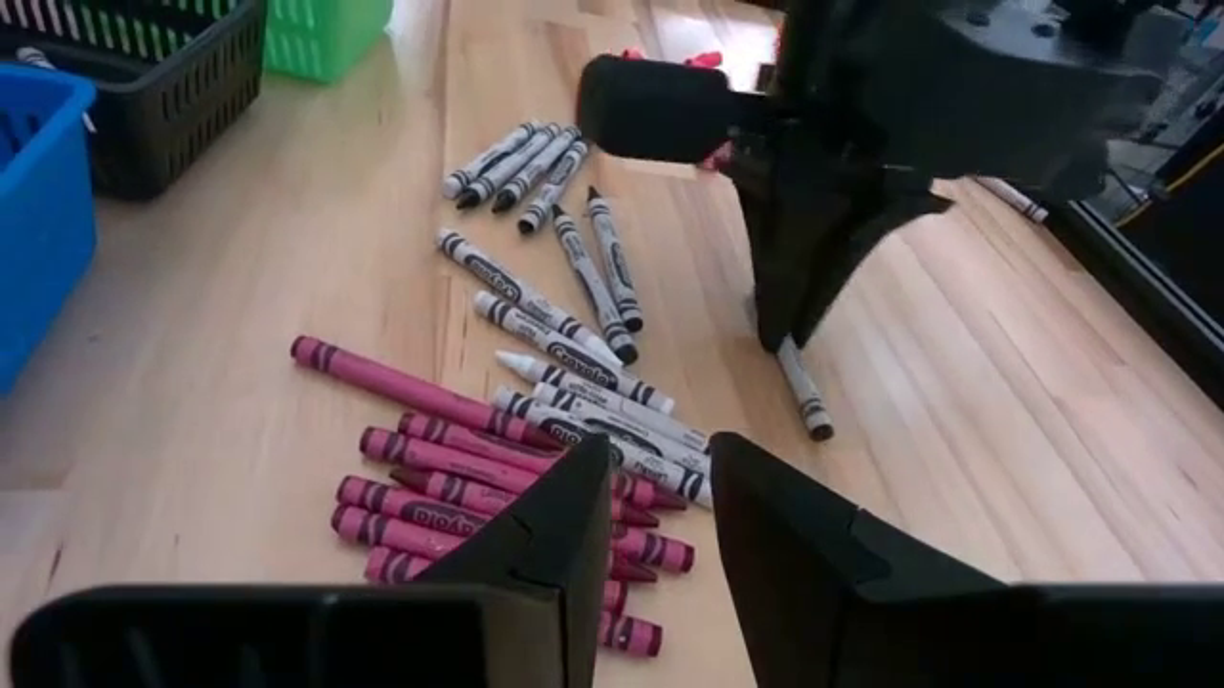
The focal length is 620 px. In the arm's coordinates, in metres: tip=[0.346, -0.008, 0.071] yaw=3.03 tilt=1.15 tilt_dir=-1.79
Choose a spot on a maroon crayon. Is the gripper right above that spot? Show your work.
Maroon crayon: pixel (316, 354)
Where the gripper would land: (573, 625)
Gap right in the picture ≈ -0.089 m
Gap up in the picture ≈ 0.072 m
Picture right, in the arm's axes = (cos(yaw), sin(yaw)) = (cos(3.03), sin(3.03)) = (-0.994, 0.111)
Picture up, in the arm's axes = (-sin(yaw), cos(yaw)) = (-0.111, -0.994)
Move = gap right · picture right + gap up · picture up = -0.089 · (-0.994, 0.111) + 0.072 · (-0.111, -0.994) = (0.080, -0.081) m
Goal = tip + move = (0.346, -0.008) + (0.080, -0.081) = (0.426, -0.089) m
Distance to move = √(0.080² + (-0.081)²) = 0.114 m
Lined up (within 0.02 m)? 0.114 ≥ 0.02, so no
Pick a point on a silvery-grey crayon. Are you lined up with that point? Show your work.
Silvery-grey crayon: pixel (593, 285)
Where the gripper would land: (573, 625)
Gap right in the picture ≈ 0.000 m
Gap up in the picture ≈ 0.130 m
Picture right, in the arm's axes = (cos(yaw), sin(yaw)) = (cos(3.03), sin(3.03)) = (-0.994, 0.111)
Picture up, in the arm's axes = (-sin(yaw), cos(yaw)) = (-0.111, -0.994)
Move = gap right · picture right + gap up · picture up = 0.000 · (-0.994, 0.111) + 0.130 · (-0.111, -0.994) = (-0.014, -0.129) m
Goal = tip + move = (0.346, -0.008) + (-0.014, -0.129) = (0.332, -0.137) m
Distance to move = √((-0.014)² + (-0.129)²) = 0.130 m
Lined up (within 0.02 m)? 0.130 ≥ 0.02, so no
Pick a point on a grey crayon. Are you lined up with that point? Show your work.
Grey crayon: pixel (567, 165)
Where the gripper would land: (573, 625)
Gap right in the picture ≈ -0.017 m
Gap up in the picture ≈ 0.210 m
Picture right, in the arm's axes = (cos(yaw), sin(yaw)) = (cos(3.03), sin(3.03)) = (-0.994, 0.111)
Picture up, in the arm's axes = (-sin(yaw), cos(yaw)) = (-0.111, -0.994)
Move = gap right · picture right + gap up · picture up = -0.017 · (-0.994, 0.111) + 0.210 · (-0.111, -0.994) = (-0.006, -0.211) m
Goal = tip + move = (0.346, -0.008) + (-0.006, -0.211) = (0.340, -0.219) m
Distance to move = √((-0.006)² + (-0.211)²) = 0.211 m
Lined up (within 0.02 m)? 0.211 ≥ 0.02, so no
